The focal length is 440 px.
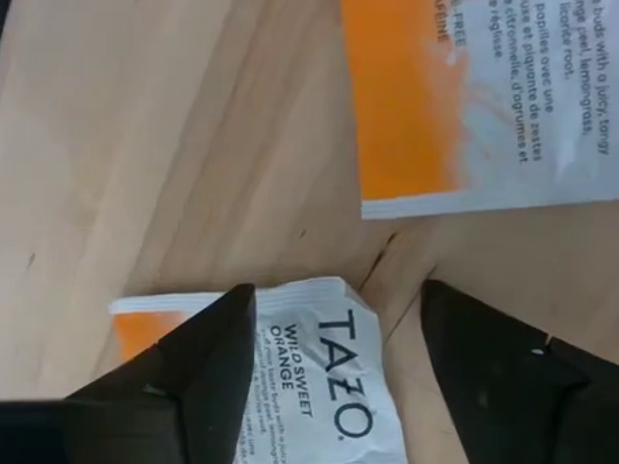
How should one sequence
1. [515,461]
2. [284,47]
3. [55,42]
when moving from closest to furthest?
[515,461] < [284,47] < [55,42]

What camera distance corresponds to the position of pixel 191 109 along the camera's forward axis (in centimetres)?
10.1

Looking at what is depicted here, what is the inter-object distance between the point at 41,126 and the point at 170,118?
43 mm

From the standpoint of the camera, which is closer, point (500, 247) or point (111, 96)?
point (500, 247)

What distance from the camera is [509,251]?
8.6 cm

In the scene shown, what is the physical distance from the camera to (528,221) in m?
0.084

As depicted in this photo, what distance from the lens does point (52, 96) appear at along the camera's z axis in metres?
0.115

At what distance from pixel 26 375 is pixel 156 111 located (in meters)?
0.100

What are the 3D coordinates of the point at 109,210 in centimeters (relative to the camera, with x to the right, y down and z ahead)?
(-5.2, -0.6, 11.6)

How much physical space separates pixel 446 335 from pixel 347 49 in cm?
6.1

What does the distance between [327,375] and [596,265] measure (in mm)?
60

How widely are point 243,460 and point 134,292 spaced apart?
0.174ft

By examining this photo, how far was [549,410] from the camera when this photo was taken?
62 millimetres

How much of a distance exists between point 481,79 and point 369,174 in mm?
27

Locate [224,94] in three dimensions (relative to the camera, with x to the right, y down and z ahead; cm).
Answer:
(-1.9, -3.0, 9.7)

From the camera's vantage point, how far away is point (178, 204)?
4.24 inches

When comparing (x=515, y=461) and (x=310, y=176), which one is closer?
(x=515, y=461)

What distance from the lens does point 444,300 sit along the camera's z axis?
0.093 m

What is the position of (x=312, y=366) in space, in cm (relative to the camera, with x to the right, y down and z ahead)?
(0.1, 3.1, 10.3)

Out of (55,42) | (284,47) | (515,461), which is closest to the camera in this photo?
(515,461)

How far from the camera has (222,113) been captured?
99 millimetres

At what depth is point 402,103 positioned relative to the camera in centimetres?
8.5

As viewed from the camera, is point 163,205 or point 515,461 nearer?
point 515,461
